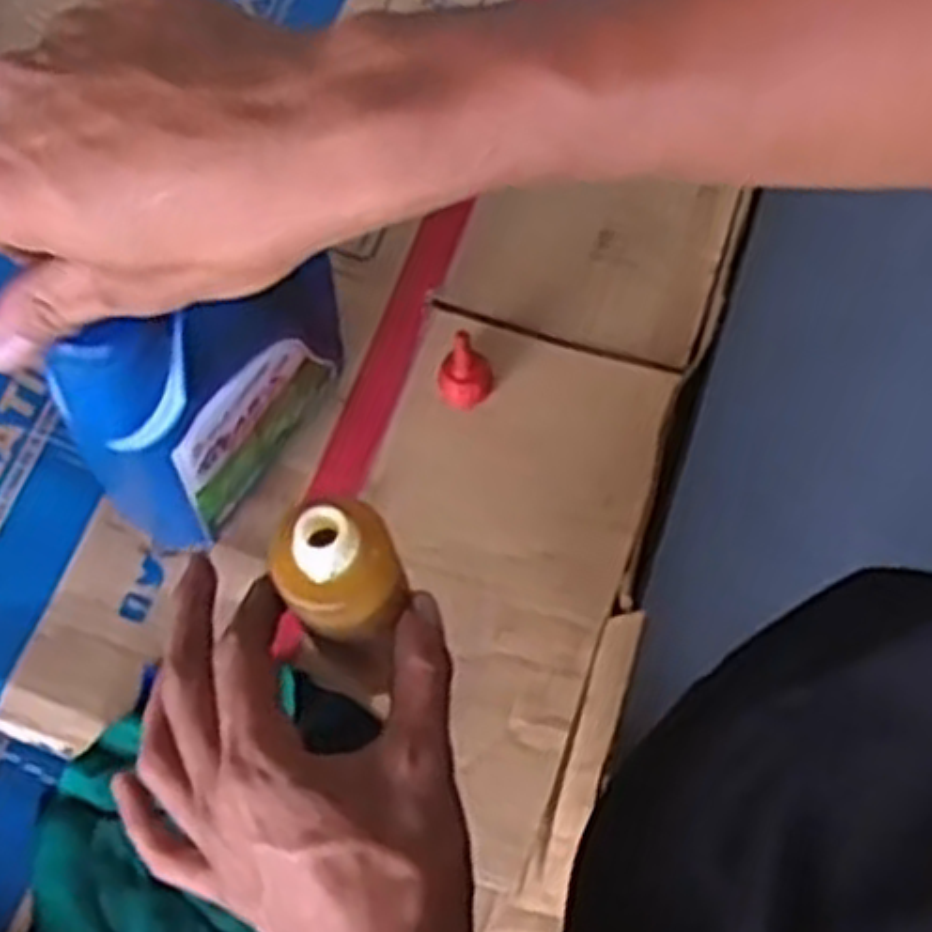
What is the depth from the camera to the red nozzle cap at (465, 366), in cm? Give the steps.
Edge pixels: (464, 331), (464, 411)
Actual size parallel to the image plane ≈ 4.0 cm
Size in the image = 411 - 331 = 80 px
Focal length ≈ 1310 px
Distance = focal length · actual size / size in the image = 1310 · 4.0 / 80 = 65.5 cm
